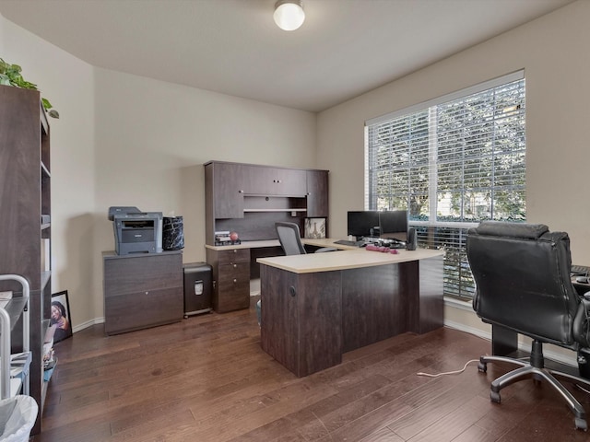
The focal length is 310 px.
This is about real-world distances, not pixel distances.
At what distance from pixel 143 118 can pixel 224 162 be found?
1.07 meters

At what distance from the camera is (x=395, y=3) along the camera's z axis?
241cm

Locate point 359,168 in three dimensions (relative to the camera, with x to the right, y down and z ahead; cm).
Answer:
(92, -75, 441)

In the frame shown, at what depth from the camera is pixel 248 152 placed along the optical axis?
4.54 metres

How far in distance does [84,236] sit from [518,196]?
437cm

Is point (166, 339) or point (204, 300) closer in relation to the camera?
point (166, 339)

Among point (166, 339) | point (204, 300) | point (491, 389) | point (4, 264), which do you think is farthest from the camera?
point (204, 300)

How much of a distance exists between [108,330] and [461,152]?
13.3 feet

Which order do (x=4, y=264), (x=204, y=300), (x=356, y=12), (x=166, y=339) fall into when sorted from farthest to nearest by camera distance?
1. (x=204, y=300)
2. (x=166, y=339)
3. (x=356, y=12)
4. (x=4, y=264)

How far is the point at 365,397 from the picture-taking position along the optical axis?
2062mm

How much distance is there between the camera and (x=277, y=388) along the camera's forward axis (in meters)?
2.17

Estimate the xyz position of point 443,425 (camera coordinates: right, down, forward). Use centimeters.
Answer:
(85, 118, 178)

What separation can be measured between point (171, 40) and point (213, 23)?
21.6 inches

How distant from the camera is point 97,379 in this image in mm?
2295

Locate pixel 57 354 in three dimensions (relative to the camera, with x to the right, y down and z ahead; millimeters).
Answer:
(-2057, 1162, 2697)

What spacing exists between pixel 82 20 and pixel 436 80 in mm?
3444

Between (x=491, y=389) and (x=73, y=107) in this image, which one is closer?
(x=491, y=389)

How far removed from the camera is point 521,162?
2.81m

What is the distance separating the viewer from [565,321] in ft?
5.92

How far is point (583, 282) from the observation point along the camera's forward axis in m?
2.01

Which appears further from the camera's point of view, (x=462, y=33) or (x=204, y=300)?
(x=204, y=300)

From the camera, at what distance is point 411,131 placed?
12.4 ft

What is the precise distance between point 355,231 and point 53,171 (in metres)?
3.38
